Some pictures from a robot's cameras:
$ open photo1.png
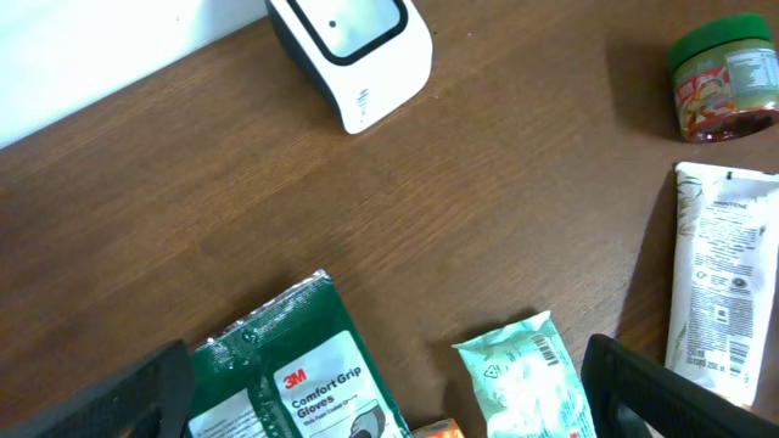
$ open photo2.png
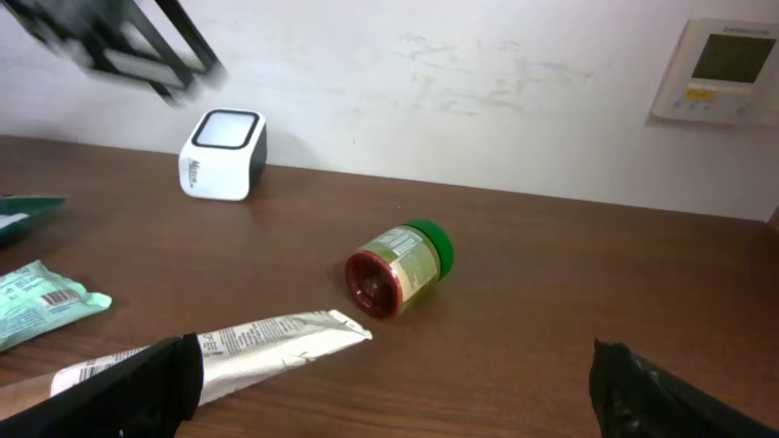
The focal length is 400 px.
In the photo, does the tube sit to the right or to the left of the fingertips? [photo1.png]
right
